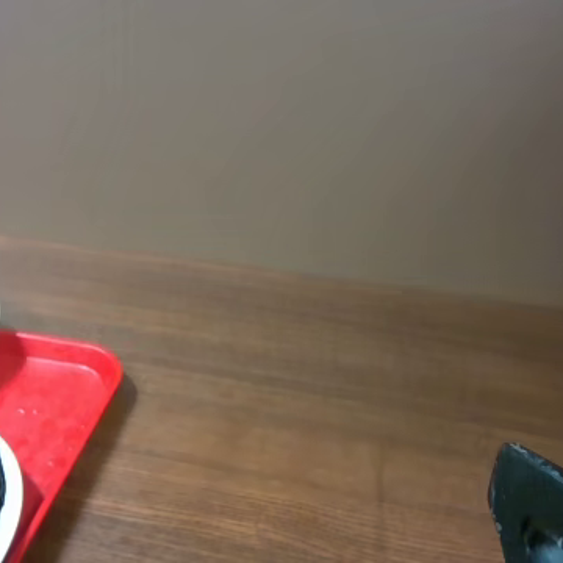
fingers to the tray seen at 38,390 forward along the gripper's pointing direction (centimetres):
24.1
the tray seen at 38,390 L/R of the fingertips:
left
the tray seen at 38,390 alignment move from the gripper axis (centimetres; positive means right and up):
-16.0, -16.4
